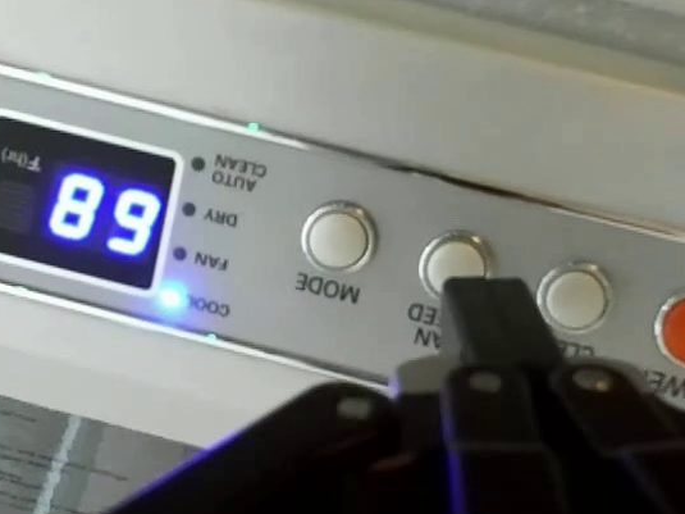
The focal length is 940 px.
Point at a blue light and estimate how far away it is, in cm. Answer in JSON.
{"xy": [172, 299], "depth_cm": 20.5}
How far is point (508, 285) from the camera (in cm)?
16.3
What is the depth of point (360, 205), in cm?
19.8
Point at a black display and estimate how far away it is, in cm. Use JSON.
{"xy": [16, 219], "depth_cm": 20.5}
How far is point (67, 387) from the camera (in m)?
0.213
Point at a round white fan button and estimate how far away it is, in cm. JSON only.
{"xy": [452, 257], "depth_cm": 19.7}
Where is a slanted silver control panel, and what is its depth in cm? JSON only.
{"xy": [278, 298], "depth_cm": 20.3}
